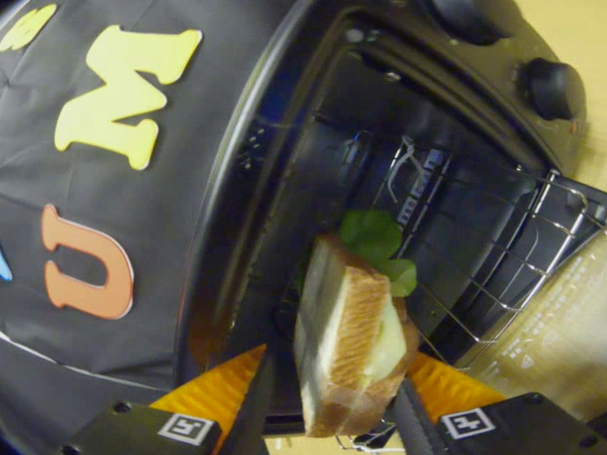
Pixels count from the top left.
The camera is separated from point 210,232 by 0.08 m.
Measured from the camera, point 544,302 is 0.13 m away.
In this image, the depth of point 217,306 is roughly 0.09 m.
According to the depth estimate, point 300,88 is 0.07 m from the camera.
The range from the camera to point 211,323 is 0.10 m.
